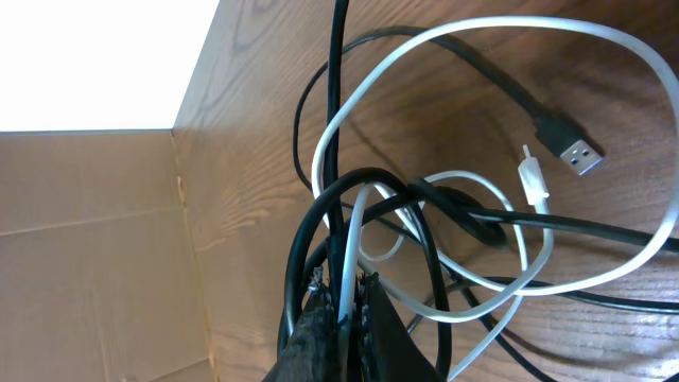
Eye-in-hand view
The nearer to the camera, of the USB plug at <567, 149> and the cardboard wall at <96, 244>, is the USB plug.
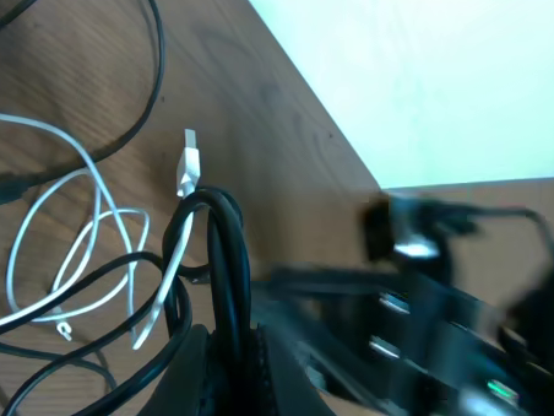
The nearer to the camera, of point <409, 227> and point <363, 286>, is point <363, 286>.
